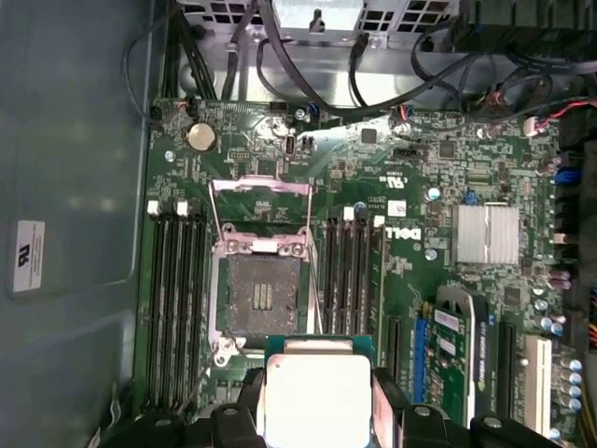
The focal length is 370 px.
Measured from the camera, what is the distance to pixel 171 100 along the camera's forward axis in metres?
0.277

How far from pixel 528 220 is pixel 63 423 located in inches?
12.83

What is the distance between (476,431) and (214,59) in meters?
0.297

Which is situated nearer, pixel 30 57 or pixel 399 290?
pixel 30 57

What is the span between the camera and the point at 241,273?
265mm

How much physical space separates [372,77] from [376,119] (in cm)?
4.1

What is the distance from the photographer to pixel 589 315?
0.247m

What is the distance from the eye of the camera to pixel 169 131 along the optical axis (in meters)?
0.275

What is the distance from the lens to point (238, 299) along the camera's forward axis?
0.867 ft

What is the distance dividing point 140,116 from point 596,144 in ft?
1.021

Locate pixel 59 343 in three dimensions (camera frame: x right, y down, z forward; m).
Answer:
(-0.122, 0.059, 0.187)

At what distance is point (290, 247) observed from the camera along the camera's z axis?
0.263 m

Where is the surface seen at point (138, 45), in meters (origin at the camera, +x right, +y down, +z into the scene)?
(-0.109, -0.126, 0.251)

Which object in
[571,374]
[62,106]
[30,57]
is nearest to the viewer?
[30,57]

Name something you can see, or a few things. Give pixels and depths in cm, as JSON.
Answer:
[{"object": "motherboard", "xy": [438, 168], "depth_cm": 27.4}, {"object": "socket", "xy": [263, 297], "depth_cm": 26.4}, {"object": "metal bracket", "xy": [244, 185], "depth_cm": 22.1}]

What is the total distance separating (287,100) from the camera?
0.283 metres

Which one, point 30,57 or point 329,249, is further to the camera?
point 329,249

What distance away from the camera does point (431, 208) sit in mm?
270
